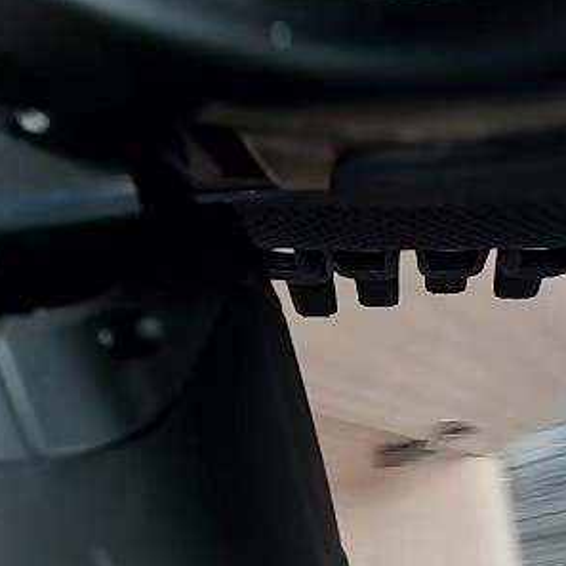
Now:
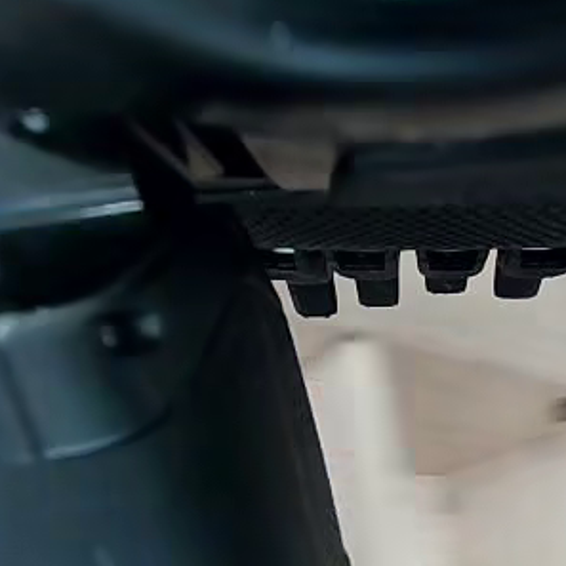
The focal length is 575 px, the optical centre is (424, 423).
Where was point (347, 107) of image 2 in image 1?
on the gripper
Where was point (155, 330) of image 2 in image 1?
on the gripper
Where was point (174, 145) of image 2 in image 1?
on the gripper
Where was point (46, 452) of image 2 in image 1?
on the gripper
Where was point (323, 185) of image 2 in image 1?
on the gripper
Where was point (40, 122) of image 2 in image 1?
on the gripper
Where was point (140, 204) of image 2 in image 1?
on the gripper
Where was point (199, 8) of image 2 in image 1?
on the gripper
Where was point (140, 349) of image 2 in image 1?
on the gripper
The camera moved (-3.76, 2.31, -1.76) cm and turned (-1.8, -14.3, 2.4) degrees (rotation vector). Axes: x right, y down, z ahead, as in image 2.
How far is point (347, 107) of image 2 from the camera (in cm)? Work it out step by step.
In image 1: it moves with the camera, so can't triangulate
Estimated depth ≈ 4.8 cm
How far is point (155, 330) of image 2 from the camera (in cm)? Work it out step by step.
In image 1: it moves with the camera, so can't triangulate
Estimated depth ≈ 4.4 cm
